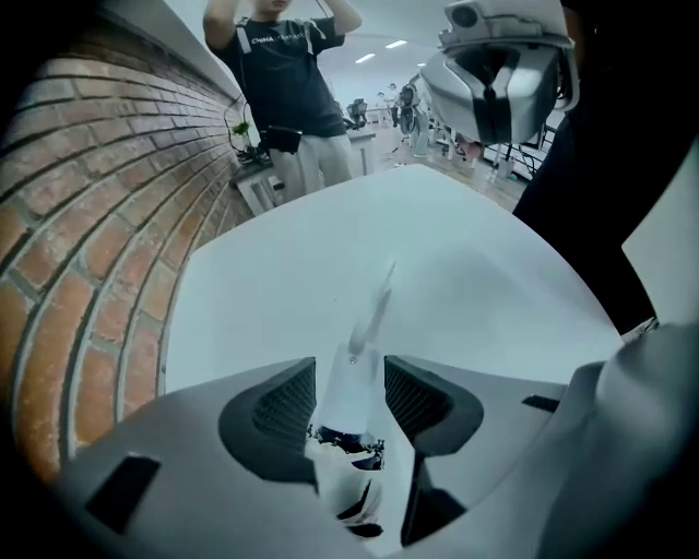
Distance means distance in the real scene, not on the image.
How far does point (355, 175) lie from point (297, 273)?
2.245 feet

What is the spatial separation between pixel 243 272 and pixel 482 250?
0.33 m

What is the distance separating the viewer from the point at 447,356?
124 millimetres

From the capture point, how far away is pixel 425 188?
26.8cm

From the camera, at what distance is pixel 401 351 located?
0.13m

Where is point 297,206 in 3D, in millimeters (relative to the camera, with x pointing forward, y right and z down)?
(299, -103, -141)

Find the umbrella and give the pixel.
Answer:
(347, 399)

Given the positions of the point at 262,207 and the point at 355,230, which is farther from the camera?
the point at 262,207

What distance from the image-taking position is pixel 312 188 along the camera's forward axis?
66.0 cm

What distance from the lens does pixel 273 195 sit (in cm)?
173.7

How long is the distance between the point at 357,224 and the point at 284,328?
6.79 inches

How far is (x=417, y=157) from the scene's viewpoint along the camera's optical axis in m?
1.98

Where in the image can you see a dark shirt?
(287,78)

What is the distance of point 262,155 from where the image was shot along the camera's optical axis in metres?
0.71

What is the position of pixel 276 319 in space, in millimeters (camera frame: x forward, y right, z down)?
(172, -82, 45)

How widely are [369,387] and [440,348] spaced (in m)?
0.07

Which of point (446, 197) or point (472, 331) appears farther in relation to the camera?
point (446, 197)

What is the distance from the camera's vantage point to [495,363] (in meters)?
0.11

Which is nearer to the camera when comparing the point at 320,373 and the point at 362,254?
the point at 320,373
